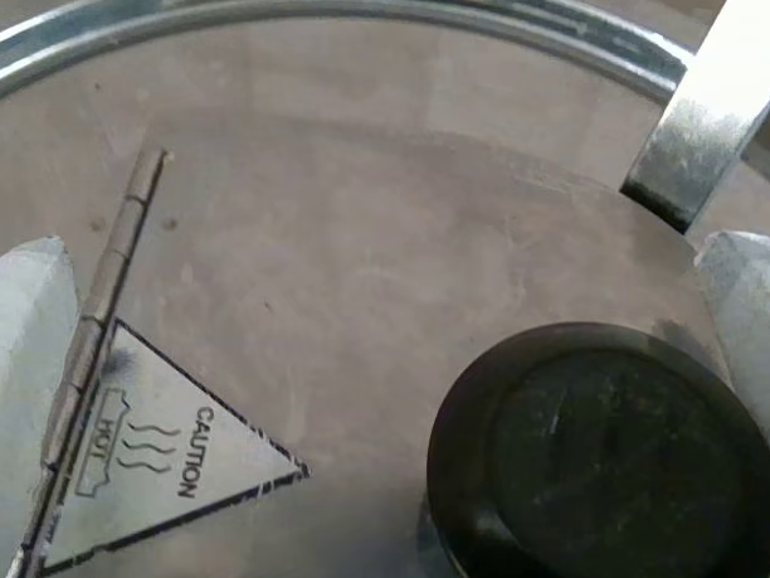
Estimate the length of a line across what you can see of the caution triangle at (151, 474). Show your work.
Physical size ~ 3.3 cm
Opposite edges: (84, 561), (213, 395)
Apparent size = sqrt((213 - 84)**2 + (561 - 395)**2) = 210 px
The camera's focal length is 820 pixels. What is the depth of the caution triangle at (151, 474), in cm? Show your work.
Distance from the camera = focal length * physical size / apparent size = 820 * 3.3 / 210 = 12.9 cm
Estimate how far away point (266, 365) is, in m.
0.14
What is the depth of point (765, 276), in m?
0.11
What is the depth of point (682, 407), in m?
0.11
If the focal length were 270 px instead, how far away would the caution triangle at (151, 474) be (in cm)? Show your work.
Distance from the camera = focal length * physical size / apparent size = 270 * 3.3 / 210 = 4.2 cm
